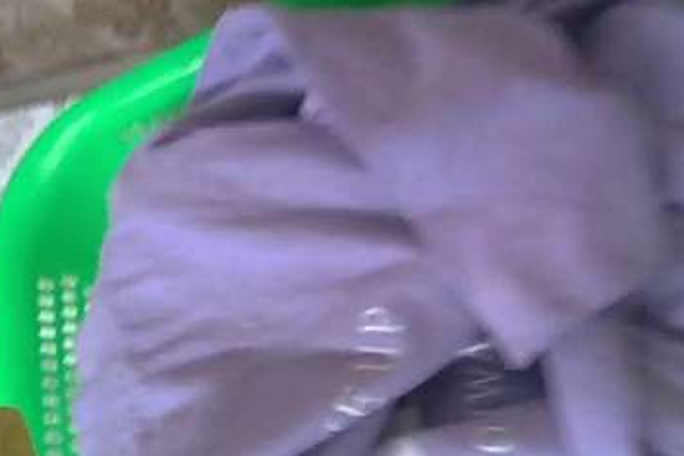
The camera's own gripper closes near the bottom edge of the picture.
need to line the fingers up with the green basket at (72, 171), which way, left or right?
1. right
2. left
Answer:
2.
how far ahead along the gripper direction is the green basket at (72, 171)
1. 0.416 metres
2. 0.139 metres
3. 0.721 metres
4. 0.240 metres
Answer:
4.
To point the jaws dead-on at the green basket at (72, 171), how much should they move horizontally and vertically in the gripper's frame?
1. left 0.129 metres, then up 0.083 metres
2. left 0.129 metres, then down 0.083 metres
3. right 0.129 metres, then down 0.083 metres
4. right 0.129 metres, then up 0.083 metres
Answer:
2.
